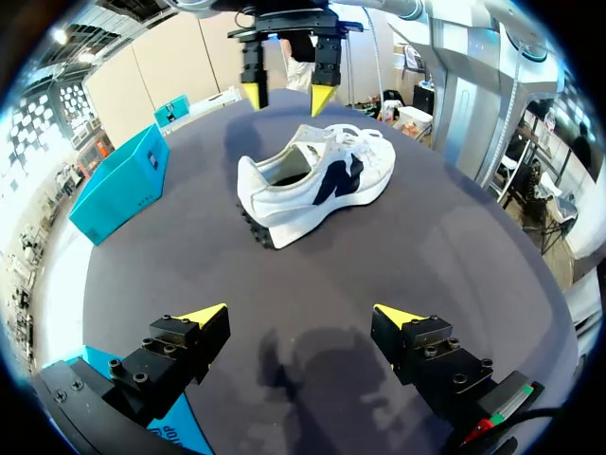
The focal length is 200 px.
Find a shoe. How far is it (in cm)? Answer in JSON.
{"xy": [333, 168], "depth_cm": 24.4}
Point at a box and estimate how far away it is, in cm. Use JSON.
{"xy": [175, 109], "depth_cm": 115.8}
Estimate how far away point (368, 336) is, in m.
0.19
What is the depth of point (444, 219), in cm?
26.9
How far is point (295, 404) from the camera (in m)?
0.15
